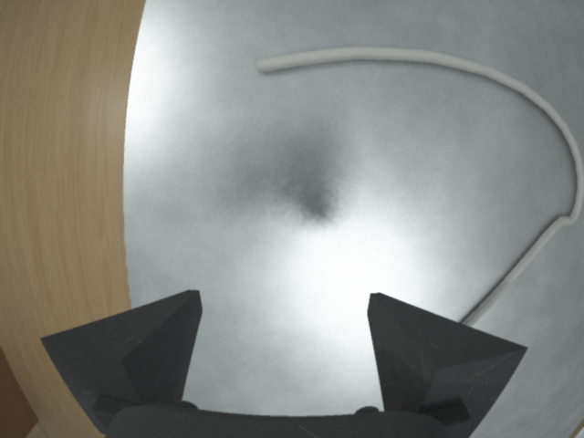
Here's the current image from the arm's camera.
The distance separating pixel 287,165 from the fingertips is 6.6 cm.
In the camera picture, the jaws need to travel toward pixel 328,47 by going up.
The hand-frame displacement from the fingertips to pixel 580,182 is 21.7 cm to the right, 4.5 cm up and 5.1 cm forward.
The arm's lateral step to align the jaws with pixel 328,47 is 2.1 cm to the right.
